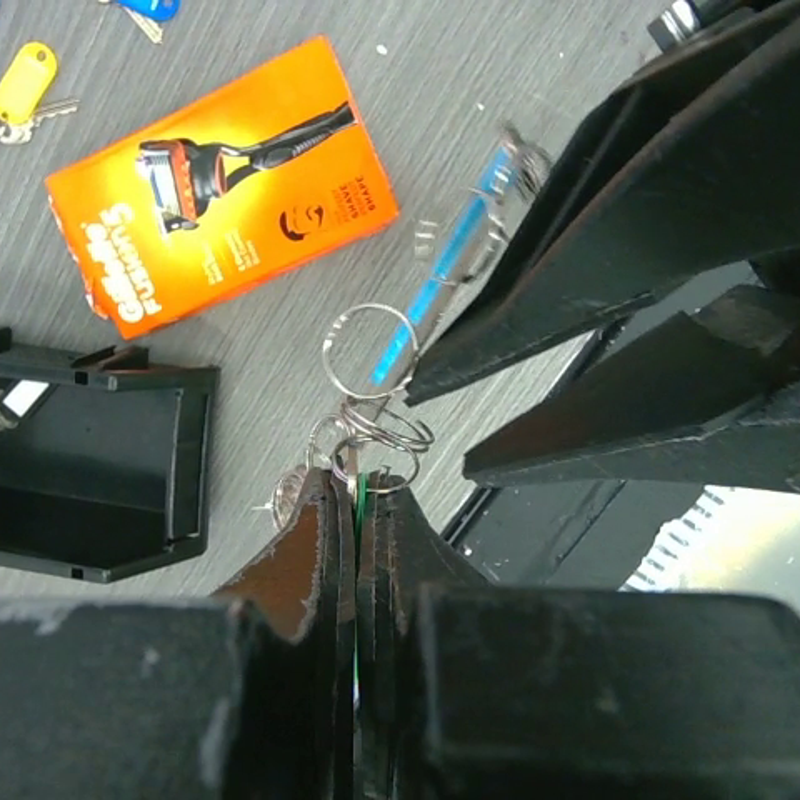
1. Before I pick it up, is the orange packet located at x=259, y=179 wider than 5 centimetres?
yes
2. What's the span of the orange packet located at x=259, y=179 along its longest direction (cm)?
17.7 centimetres
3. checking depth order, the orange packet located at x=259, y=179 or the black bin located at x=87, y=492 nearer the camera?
the orange packet
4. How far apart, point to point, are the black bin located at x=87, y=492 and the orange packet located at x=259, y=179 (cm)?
23.2 centimetres
